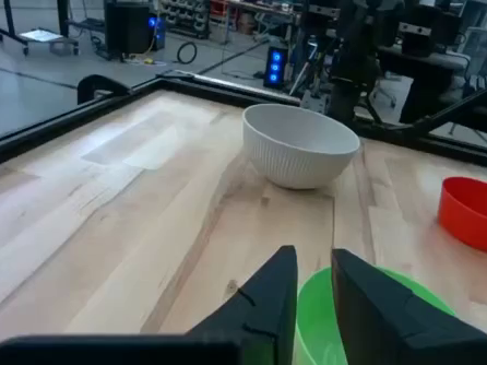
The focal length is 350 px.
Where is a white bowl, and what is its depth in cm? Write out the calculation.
Location: (285, 159)
Opposite edges: (244, 134), (348, 162)
Apparent size = sqrt((348 - 244)^2 + (162 - 134)^2) = 108 px
True size: about 12.4 cm
Distance from the camera = focal length * true size / apparent size = 350 * 12.4 / 108 = 40.2 cm
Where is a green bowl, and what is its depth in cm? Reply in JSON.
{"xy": [315, 332], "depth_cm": 25.3}
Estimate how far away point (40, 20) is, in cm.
371.1
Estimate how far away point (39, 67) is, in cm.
324.7
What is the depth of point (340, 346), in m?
0.255
